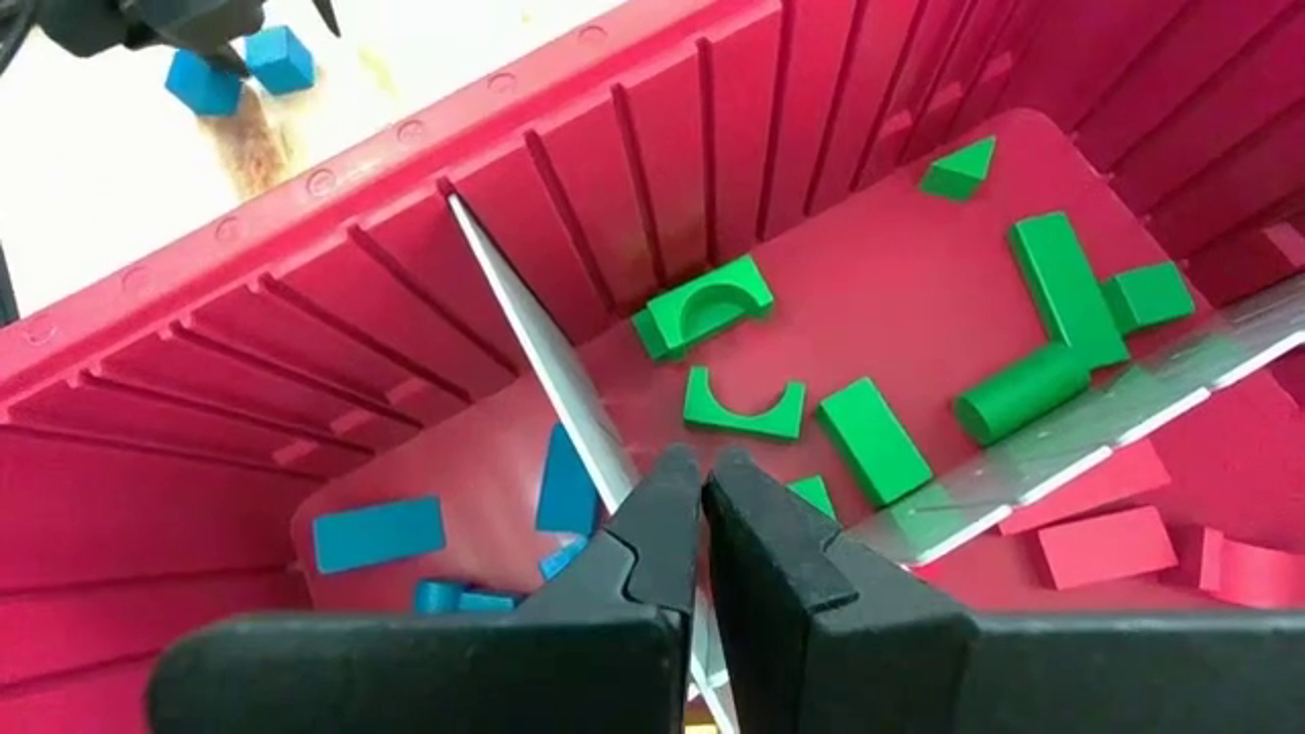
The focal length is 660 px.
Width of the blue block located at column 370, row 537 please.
1.2 inches
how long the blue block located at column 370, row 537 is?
2.6 inches
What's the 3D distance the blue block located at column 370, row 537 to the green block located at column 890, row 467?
11.0 inches
